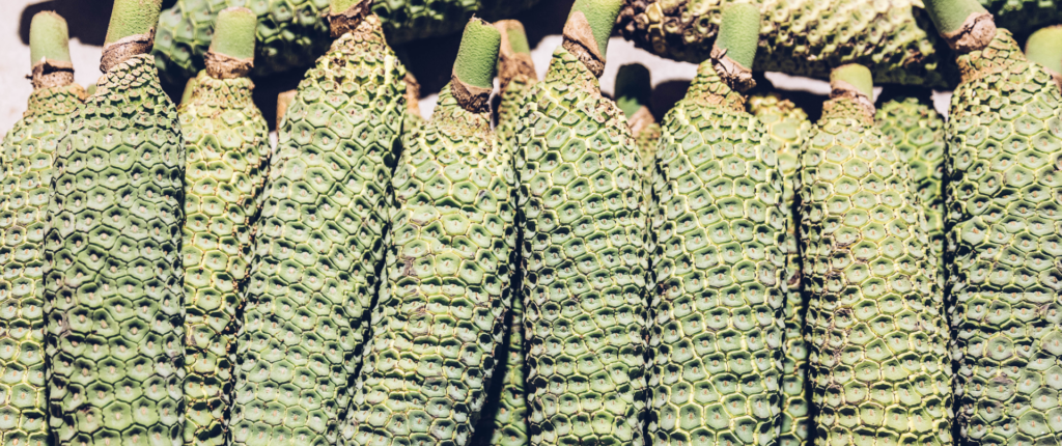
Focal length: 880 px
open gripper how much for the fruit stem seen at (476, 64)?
around 0.018 m
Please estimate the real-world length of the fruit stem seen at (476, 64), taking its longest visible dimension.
around 0.036 m
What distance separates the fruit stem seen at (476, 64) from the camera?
around 0.349 m
